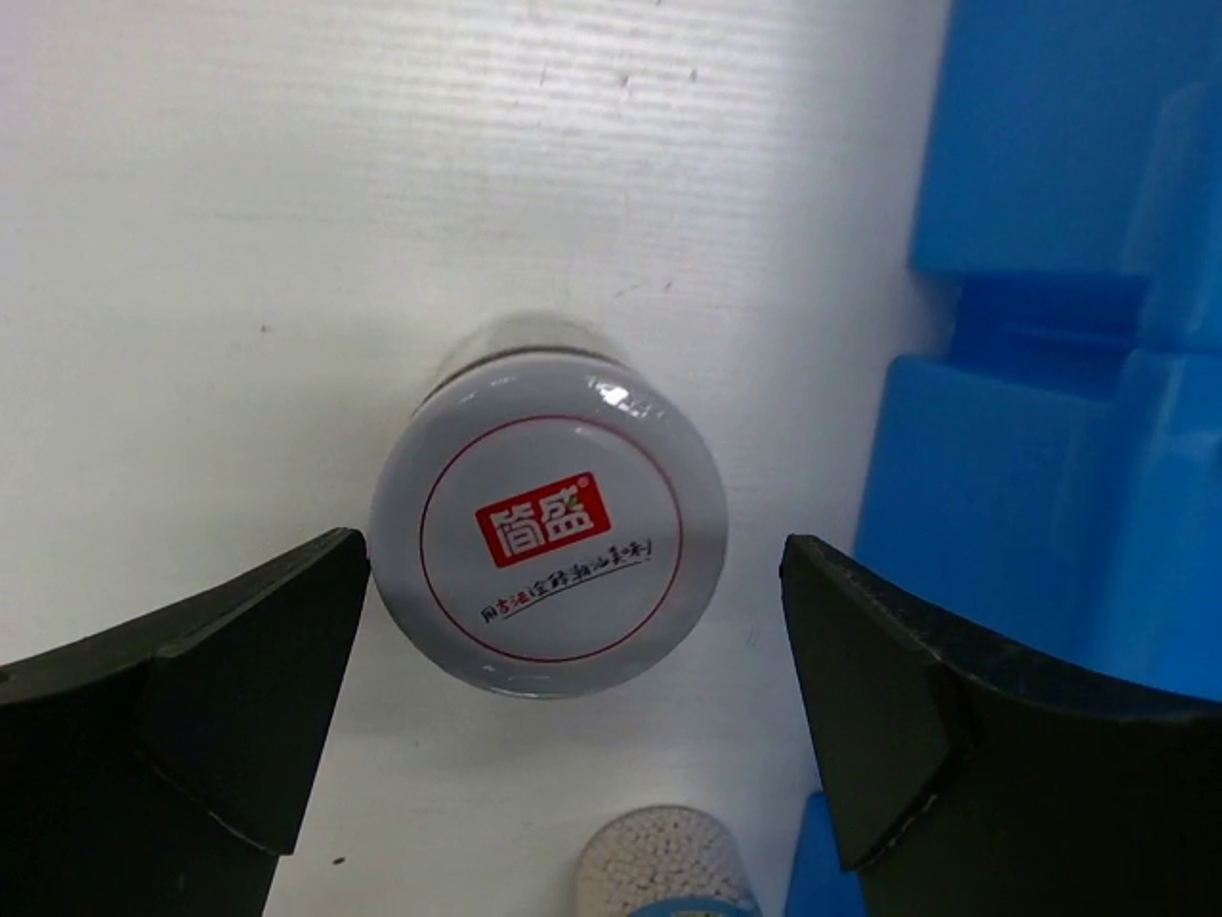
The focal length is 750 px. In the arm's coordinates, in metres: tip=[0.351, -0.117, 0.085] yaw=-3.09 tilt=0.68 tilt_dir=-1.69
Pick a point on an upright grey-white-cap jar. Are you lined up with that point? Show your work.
Upright grey-white-cap jar: pixel (548, 530)
Where the gripper would land if it went straight down: (569, 550)
Error right in the picture: about -0.004 m
Error up in the picture: about 0.010 m
Picture right, in the arm's axes = (cos(yaw), sin(yaw)) = (cos(-3.09), sin(-3.09)) = (-0.999, -0.052)
Picture up, in the arm's axes = (-sin(yaw), cos(yaw)) = (0.052, -0.999)
Move = error right * picture right + error up * picture up = -0.004 * (-0.999, -0.052) + 0.010 * (0.052, -0.999) = (0.005, -0.010) m
New position = tip + move = (0.351, -0.117) + (0.005, -0.010) = (0.356, -0.127) m
Length of the move = sqrt(0.005^2 + (-0.010)^2) = 0.011 m
Lined up (within 0.02 m)? 0.011 < 0.02, so yes
